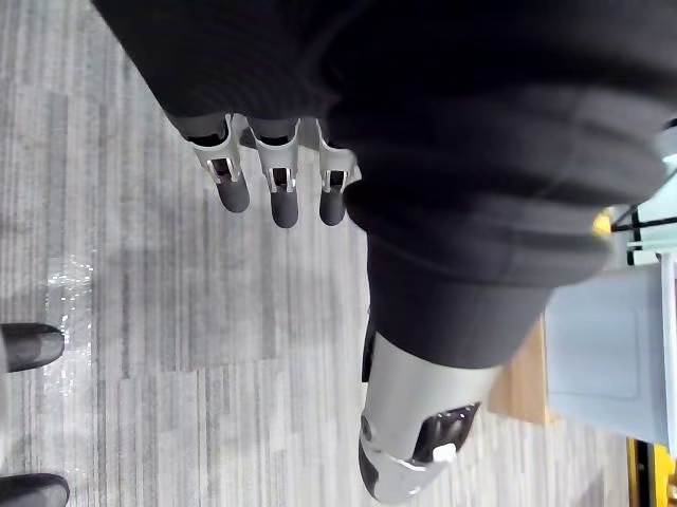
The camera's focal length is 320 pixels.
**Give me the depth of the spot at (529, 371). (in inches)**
44.7 in

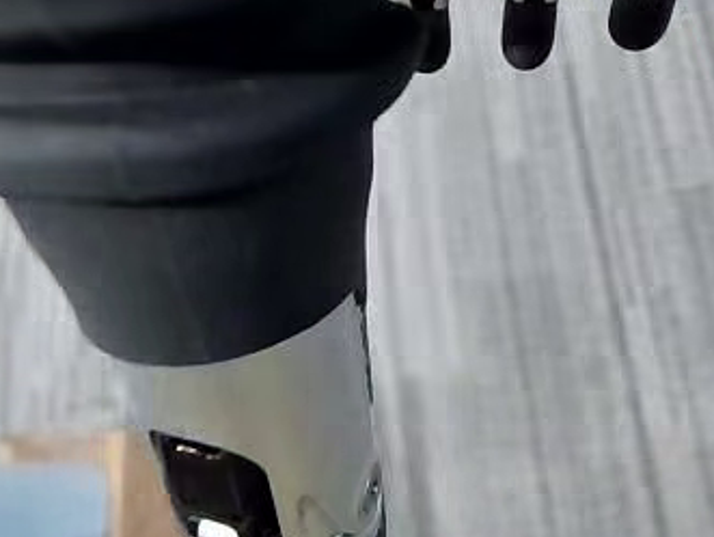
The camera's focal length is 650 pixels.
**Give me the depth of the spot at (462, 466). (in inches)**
28.1 in

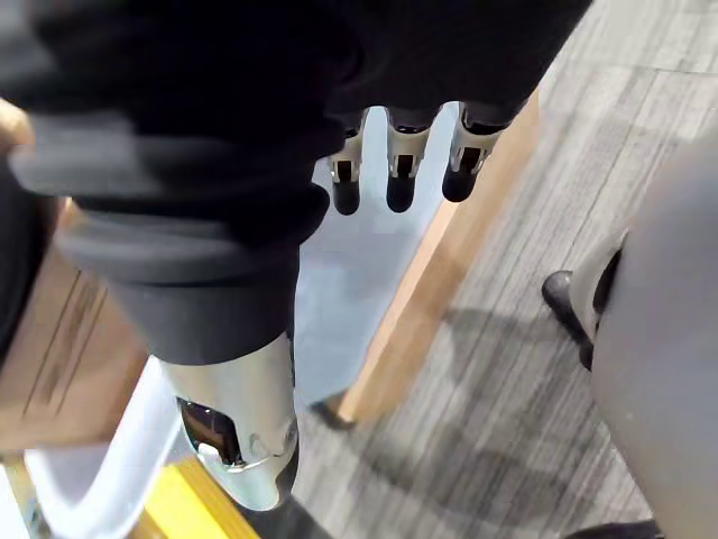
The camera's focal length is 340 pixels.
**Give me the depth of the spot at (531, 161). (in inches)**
23.0 in

